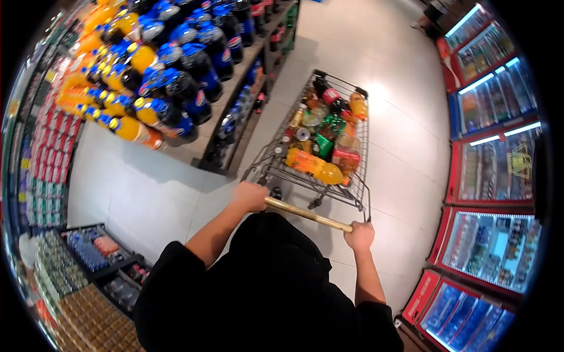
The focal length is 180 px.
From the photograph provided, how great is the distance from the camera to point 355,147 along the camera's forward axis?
0.771 metres

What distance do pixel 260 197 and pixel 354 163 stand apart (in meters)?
0.477

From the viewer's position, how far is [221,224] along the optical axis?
1.656 feet

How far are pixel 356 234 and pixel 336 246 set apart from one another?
1023 mm

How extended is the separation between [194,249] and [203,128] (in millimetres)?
515

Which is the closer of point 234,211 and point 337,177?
point 234,211

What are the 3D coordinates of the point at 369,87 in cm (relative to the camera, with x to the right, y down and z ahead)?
(122.1, -114.9, 179.0)

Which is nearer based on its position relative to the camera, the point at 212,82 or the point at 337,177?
the point at 212,82

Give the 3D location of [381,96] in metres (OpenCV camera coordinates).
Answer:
(1.400, -1.068, 1.804)

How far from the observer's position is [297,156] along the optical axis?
0.743 metres

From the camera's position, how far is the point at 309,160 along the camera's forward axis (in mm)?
734

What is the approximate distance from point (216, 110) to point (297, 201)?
1.079m

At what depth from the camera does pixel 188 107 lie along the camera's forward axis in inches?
22.06

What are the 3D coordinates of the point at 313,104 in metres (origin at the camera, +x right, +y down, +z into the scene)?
(0.227, -0.417, 0.914)

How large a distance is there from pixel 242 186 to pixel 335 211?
1.305 meters

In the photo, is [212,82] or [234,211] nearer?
[234,211]

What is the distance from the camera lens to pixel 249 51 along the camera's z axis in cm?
72.5

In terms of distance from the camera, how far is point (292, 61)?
1.633 m

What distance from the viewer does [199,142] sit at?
709 millimetres

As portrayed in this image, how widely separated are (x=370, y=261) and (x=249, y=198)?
462 millimetres

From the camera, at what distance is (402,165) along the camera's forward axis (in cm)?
235.2
